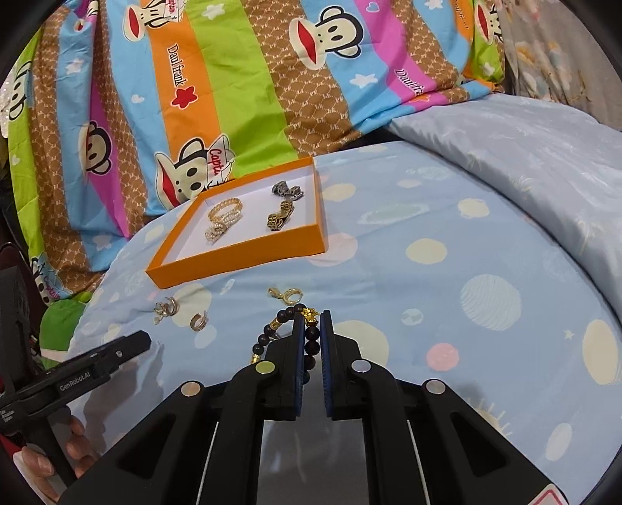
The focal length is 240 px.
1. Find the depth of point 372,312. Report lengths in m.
about 0.158m
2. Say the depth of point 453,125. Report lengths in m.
about 0.311m
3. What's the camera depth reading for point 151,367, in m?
about 0.171m
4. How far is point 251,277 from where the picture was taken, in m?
about 0.217m
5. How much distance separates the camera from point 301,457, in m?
about 0.099m
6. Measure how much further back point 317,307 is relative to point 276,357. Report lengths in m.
about 0.091m
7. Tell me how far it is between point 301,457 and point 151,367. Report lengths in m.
about 0.161m
